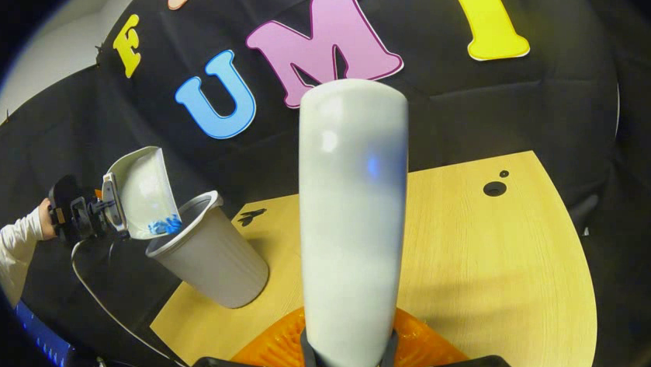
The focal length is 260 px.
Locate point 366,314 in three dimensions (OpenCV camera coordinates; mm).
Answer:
(15, 55, 79)

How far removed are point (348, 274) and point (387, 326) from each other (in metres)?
0.036

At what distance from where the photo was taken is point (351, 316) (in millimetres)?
79

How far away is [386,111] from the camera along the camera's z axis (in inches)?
3.12

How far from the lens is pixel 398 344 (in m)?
0.081

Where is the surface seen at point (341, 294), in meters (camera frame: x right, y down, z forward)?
(0.005, 0.044, 0.080)

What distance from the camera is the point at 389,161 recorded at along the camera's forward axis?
0.261 feet

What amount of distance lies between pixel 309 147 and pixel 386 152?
1.01 inches

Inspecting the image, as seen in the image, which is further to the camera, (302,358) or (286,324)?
(286,324)

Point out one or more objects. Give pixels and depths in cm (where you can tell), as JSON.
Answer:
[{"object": "garbage bin", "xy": [211, 253]}, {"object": "dustpan", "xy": [145, 192]}, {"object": "broom", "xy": [352, 222], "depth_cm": 7.8}, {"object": "white sleeve", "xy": [13, 253]}]

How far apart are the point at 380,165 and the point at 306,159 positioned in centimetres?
2.6

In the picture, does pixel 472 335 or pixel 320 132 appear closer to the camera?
pixel 320 132

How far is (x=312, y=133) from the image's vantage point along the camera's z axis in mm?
83

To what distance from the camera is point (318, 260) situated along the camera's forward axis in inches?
3.27

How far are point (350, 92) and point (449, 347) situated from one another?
0.117 metres

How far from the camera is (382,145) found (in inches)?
3.10

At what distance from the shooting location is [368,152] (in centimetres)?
7.8
